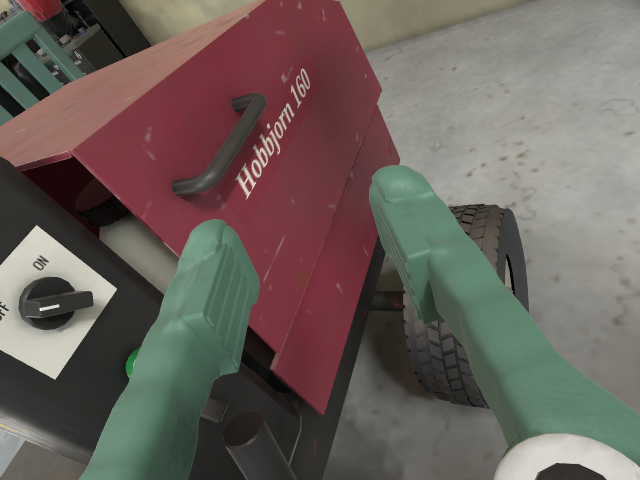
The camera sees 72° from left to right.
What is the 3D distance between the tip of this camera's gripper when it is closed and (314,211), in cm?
42.6

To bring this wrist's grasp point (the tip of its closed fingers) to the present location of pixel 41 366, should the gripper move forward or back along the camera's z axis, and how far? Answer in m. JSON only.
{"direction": "forward", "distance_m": 0.160}

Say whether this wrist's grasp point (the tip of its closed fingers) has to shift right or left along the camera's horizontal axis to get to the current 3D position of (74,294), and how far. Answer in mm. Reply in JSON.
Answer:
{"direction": "left", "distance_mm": 160}

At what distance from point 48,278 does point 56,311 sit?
29 millimetres

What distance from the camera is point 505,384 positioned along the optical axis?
0.220 ft

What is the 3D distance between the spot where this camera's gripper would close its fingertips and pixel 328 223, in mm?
453

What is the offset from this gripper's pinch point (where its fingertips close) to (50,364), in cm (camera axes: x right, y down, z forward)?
(-18.2, 8.6, 16.5)

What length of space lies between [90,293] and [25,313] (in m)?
0.038

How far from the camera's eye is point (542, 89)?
1326mm

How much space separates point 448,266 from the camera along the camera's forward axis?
91 mm

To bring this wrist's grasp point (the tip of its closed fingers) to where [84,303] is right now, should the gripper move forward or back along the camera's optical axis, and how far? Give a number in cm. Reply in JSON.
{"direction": "forward", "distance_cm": 16.0}

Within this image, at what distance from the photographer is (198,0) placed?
2129mm

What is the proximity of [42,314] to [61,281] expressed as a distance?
0.114 ft

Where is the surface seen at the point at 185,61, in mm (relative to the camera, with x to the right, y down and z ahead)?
(-120, -159, 392)

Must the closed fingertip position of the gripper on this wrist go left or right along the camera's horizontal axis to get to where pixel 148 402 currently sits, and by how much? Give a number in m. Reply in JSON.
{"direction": "left", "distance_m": 0.031}

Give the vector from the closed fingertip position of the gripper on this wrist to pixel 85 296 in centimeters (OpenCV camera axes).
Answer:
(-15.5, 3.9, 16.0)

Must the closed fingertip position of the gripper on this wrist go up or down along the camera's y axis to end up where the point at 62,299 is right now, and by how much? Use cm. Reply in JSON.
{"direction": "down", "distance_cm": 3.9}

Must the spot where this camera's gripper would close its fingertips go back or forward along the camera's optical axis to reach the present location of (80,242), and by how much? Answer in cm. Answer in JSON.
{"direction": "forward", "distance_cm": 18.9}

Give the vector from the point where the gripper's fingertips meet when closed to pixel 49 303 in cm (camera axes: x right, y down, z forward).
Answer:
(-16.7, 4.1, 14.1)

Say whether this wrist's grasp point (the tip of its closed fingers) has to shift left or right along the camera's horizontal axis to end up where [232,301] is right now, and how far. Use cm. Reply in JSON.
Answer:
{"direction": "left", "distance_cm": 2.1}
